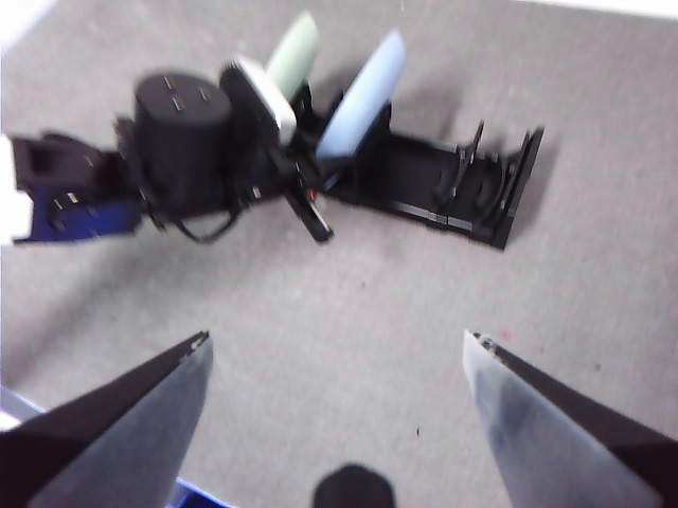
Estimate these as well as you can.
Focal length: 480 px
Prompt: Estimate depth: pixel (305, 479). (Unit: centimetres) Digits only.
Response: 45.8

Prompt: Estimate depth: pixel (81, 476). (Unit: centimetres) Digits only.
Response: 7.3

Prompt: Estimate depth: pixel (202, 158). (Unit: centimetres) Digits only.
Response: 35.0

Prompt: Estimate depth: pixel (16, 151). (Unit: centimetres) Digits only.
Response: 32.6

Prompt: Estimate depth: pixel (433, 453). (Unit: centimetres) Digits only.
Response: 45.4

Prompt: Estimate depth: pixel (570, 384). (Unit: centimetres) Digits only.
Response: 46.7

